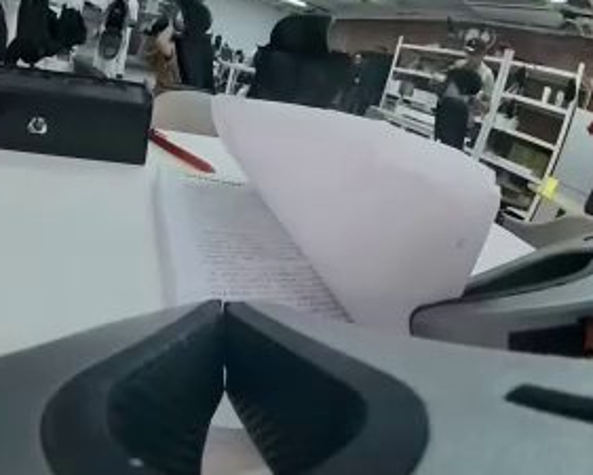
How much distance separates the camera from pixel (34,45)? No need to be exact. The depth is 59 centimetres.
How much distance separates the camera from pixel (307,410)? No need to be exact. The depth is 8 centimetres.
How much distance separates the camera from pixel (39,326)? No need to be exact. The depth is 13 centimetres.
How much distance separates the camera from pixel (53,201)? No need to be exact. The depth is 21 centimetres.
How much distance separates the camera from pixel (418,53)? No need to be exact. The depth is 425 centimetres.
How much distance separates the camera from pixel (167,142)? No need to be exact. The depth is 39 centimetres.
